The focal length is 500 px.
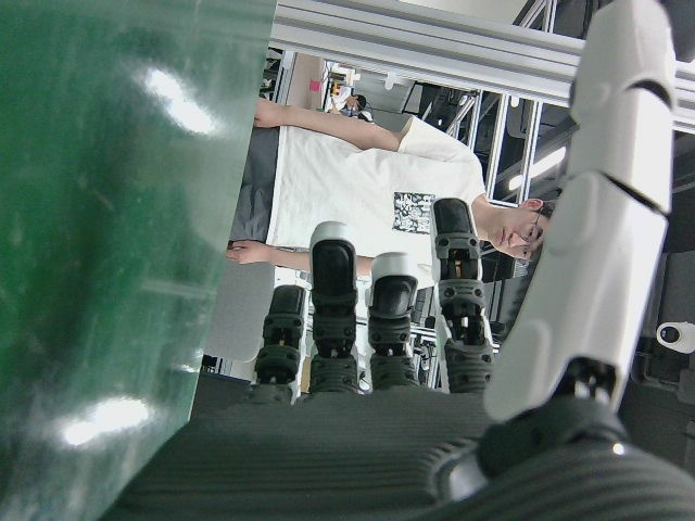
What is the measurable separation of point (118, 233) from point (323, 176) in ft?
4.20

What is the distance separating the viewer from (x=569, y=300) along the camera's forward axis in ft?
0.34

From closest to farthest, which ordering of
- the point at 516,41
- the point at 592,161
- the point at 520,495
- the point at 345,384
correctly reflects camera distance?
the point at 520,495
the point at 592,161
the point at 345,384
the point at 516,41

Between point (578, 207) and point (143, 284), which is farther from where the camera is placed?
point (143, 284)

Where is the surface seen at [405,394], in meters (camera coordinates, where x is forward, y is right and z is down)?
(0.166, 0.019, 0.043)

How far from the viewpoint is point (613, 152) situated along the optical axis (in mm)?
110

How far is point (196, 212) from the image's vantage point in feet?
0.65

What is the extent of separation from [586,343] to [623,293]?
0.01m

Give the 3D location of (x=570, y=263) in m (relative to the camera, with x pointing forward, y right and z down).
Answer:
(0.107, 0.047, 0.000)

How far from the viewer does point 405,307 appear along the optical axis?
224mm

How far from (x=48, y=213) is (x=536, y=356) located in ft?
0.33

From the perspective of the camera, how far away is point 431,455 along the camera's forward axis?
0.374ft

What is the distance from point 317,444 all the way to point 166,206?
0.09 metres

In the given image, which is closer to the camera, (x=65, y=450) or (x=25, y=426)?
(x=25, y=426)

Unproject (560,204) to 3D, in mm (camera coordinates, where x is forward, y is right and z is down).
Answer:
(116, 49, -14)

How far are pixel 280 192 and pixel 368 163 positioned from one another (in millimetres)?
257

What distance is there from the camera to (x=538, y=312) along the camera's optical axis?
0.11 metres

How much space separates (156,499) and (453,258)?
140 mm

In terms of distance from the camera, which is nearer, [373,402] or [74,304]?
[74,304]

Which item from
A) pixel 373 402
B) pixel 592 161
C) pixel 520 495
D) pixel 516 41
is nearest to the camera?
pixel 520 495

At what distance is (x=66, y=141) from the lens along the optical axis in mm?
98

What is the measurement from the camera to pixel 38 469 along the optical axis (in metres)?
0.12

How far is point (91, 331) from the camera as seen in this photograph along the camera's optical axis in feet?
0.42
